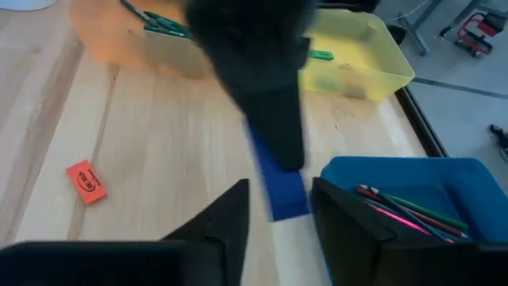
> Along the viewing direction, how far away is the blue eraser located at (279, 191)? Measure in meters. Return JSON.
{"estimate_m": 0.110}
